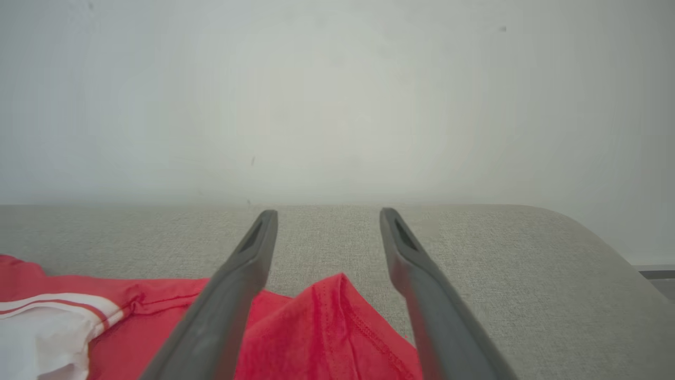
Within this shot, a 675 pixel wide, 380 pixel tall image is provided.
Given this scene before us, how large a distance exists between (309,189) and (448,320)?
0.479m

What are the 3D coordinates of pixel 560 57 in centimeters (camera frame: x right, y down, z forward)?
(34.0, -23.7, 38.4)

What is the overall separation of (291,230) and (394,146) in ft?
0.870

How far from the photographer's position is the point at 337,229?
0.317m

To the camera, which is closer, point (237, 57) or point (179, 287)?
point (179, 287)

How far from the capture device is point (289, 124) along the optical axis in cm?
45.8

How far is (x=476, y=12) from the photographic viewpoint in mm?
360

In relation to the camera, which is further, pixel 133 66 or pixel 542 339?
pixel 133 66

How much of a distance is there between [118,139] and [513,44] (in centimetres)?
68.5

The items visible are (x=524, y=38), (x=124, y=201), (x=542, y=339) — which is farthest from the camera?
(x=124, y=201)

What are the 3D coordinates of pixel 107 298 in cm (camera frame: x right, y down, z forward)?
(-18.6, 7.0, 20.1)

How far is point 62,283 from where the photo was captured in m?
0.214

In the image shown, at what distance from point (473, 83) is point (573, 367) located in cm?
39.9

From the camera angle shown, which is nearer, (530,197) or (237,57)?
(237,57)

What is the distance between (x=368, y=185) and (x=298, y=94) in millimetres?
211

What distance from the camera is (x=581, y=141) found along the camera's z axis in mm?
459

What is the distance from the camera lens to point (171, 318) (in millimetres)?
201

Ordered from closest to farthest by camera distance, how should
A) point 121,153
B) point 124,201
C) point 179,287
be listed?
point 179,287 → point 121,153 → point 124,201

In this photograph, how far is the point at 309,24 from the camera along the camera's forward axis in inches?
14.75

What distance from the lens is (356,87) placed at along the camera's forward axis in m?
0.422

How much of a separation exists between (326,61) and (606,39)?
1.398ft

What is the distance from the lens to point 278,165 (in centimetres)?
50.2

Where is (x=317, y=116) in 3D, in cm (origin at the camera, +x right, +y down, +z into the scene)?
(-3.7, -16.4, 44.9)
